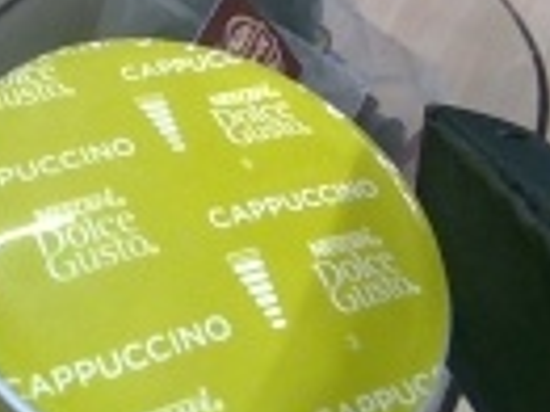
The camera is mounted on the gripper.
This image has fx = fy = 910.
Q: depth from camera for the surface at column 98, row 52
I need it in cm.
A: 9.6 cm
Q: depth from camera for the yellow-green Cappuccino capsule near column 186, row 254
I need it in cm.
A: 8.4 cm
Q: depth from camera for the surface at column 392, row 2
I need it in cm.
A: 18.0 cm
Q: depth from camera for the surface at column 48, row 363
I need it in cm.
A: 7.4 cm
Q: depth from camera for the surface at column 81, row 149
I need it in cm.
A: 8.8 cm
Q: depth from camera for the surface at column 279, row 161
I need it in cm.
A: 9.4 cm
